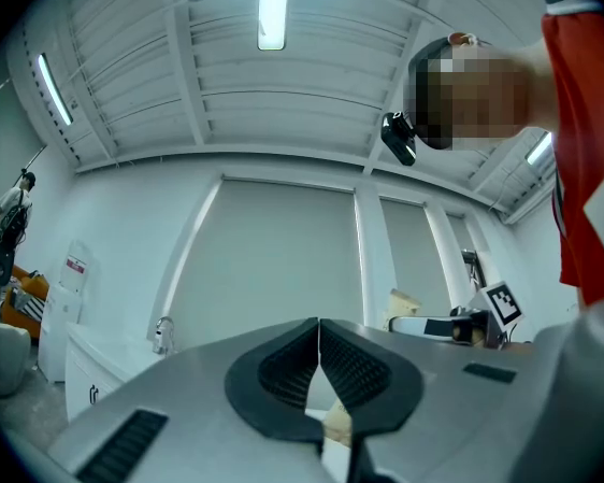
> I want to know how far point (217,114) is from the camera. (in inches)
I'd estimate 54.9 in.
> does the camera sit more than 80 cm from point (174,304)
yes
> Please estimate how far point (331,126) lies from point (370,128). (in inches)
My estimate is 16.2 in.
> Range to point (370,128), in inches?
Close to 55.3 in.
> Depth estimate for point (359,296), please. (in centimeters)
That's 124.8 cm.
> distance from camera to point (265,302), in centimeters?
It's 118.0 cm away.
